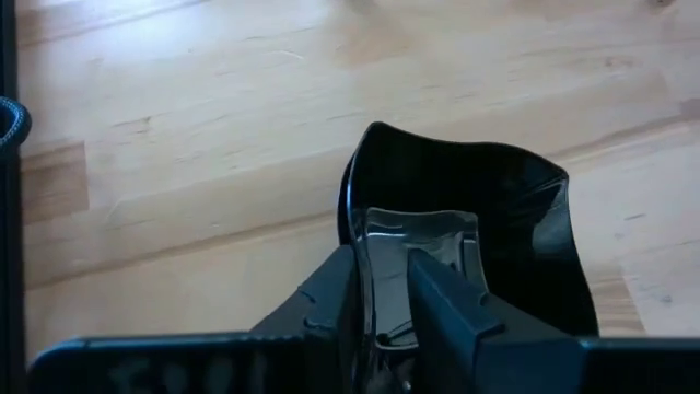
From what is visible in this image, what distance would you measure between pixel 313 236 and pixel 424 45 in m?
0.12

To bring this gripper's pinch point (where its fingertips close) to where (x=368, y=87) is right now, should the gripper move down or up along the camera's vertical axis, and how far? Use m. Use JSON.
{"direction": "up", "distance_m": 0.080}

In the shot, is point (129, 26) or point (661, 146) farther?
point (129, 26)

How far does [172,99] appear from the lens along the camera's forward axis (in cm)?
19.4

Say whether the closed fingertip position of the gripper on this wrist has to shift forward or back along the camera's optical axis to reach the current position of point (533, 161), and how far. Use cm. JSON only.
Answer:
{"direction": "forward", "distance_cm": 2.7}

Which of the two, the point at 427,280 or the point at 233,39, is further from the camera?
the point at 233,39

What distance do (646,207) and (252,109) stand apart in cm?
20.7

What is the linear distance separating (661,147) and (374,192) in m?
0.16

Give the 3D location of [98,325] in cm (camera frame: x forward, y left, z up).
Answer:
(16.7, 12.1, -6.0)

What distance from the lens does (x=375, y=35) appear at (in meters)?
0.20

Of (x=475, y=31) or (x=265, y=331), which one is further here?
(x=475, y=31)

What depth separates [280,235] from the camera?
0.572 feet

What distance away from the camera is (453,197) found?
0.14m

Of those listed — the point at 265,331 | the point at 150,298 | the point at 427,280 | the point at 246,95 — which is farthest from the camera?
the point at 246,95

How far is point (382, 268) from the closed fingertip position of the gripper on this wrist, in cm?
1.7

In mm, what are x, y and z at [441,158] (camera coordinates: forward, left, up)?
(139, -35, 16)

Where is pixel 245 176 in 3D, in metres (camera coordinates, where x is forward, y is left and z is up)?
(0.182, 0.055, 0.012)

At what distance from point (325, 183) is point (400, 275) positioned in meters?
0.07

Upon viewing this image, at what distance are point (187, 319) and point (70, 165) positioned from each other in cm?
10.6

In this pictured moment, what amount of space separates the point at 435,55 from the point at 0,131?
220 mm

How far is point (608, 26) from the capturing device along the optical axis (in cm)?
19.6

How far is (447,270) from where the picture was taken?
0.288 ft

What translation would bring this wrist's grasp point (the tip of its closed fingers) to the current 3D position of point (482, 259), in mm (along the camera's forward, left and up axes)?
(23, -39, -3)

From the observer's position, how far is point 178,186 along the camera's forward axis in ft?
0.60

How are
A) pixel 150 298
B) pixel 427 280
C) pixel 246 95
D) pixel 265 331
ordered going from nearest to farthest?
pixel 265 331 → pixel 427 280 → pixel 150 298 → pixel 246 95

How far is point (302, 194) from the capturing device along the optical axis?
0.587 ft

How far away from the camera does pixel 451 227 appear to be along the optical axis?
134 millimetres
